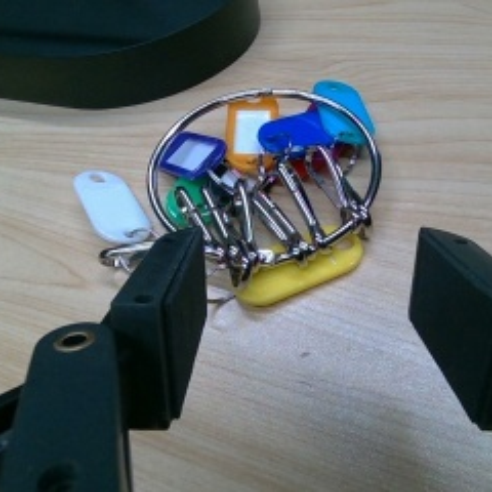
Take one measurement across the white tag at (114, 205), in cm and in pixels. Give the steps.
True size ≈ 2.1 cm
Opposite edges: (88, 219), (134, 196)
Size in pixels = √((134 - 88)² + (219 - 196)²) = 51 px
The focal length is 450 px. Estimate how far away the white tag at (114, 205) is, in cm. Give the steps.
Distance from the camera = focal length × true size / size in pixels = 450 × 2.1 / 51 = 18.5 cm
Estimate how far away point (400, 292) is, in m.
0.146
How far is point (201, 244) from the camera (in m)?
0.101
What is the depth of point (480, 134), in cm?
18.8
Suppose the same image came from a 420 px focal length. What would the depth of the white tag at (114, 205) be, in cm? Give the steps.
Distance from the camera = focal length × true size / size in pixels = 420 × 2.1 / 51 = 17.3 cm
